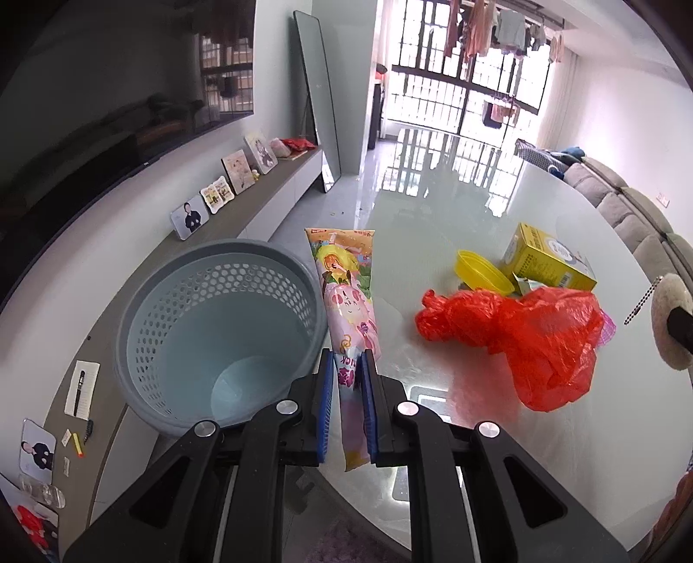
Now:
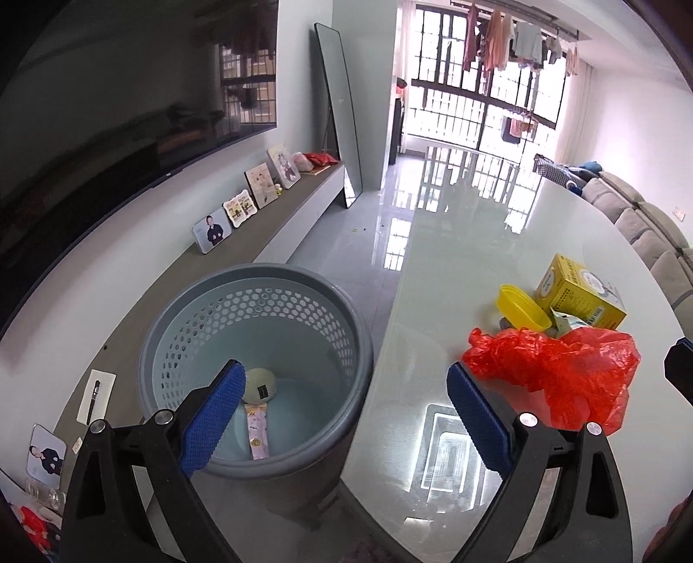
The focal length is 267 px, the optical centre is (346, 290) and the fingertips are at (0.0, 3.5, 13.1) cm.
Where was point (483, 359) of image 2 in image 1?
[437, 320]
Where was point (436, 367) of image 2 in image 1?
[393, 331]
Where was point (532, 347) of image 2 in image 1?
[487, 306]
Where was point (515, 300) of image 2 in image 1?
[474, 266]
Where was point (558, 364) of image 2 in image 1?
[514, 322]
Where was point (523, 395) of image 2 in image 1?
[483, 358]
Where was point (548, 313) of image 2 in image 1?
[512, 279]
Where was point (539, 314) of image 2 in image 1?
[502, 279]
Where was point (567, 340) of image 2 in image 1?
[525, 300]
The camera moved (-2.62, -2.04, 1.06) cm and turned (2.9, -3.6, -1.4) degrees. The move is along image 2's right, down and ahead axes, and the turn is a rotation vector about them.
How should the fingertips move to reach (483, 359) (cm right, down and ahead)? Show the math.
Same point in image 1: (437, 320)
Lens distortion: too large to triangulate
Depth ≈ 19.4 cm
Right of the camera ≈ 11.3 cm
Down from the camera ≈ 5.8 cm
From the fingertips = (right, down, depth) − fingertips = (11.3, 5.8, 19.4) − (0.0, 3.5, 13.1) = (11.3, 2.3, 6.3) cm
Between the fingers? no
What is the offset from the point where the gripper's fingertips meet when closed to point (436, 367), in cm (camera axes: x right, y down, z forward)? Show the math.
Same point in image 1: (393, 331)
Lens distortion: too large to triangulate
Depth ≈ 22.0 cm
Right of the camera ≈ 8.0 cm
Down from the camera ≈ 6.9 cm
From the fingertips = (right, down, depth) − fingertips = (8.0, 6.9, 22.0) − (0.0, 3.5, 13.1) = (8.0, 3.4, 8.9) cm
Between the fingers? no
